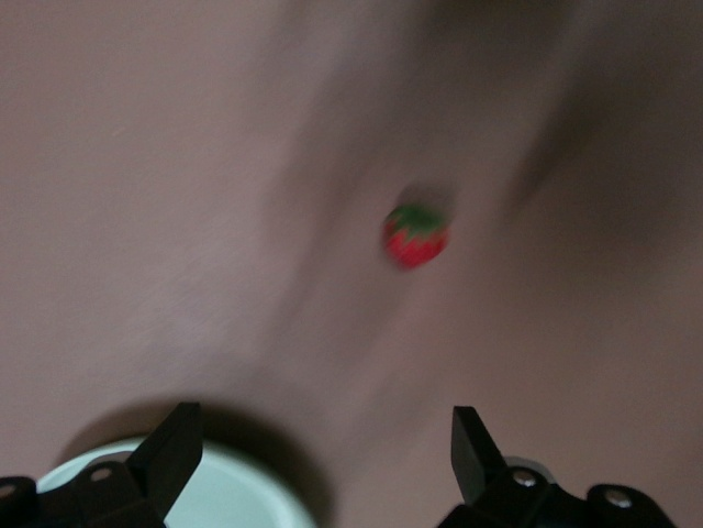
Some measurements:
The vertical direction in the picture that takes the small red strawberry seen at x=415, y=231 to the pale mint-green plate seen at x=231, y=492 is down.
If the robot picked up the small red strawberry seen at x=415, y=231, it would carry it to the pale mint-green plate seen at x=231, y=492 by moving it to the left in the frame.
